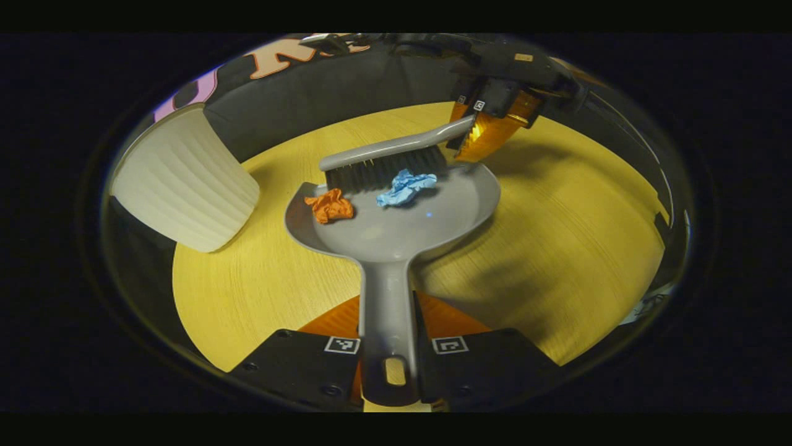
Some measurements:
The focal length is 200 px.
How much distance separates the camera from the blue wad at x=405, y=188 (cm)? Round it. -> 20 centimeters
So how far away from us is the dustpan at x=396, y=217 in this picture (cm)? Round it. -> 21 centimeters
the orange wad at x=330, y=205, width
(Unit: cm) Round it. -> 5 centimeters
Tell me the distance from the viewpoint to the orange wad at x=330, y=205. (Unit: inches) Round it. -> 8 inches
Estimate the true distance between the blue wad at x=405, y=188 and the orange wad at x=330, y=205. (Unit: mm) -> 88 millimeters
